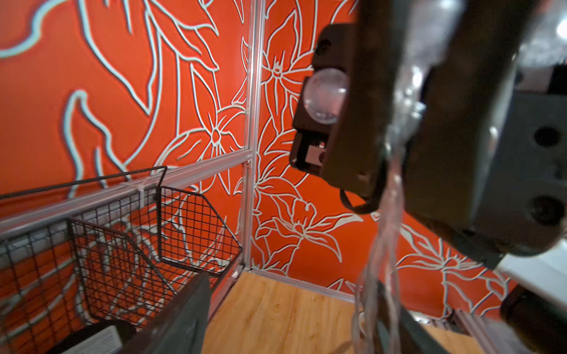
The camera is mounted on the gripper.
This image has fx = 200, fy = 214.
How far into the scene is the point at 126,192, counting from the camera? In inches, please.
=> Maybe 10.3 in.
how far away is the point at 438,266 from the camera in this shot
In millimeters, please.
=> The point at 438,266 sits about 627 mm away.
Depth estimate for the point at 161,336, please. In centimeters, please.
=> It's 6.3 cm away.
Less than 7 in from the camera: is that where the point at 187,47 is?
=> no
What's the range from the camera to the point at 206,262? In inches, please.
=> Approximately 21.5 in.
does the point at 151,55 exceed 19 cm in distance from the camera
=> yes
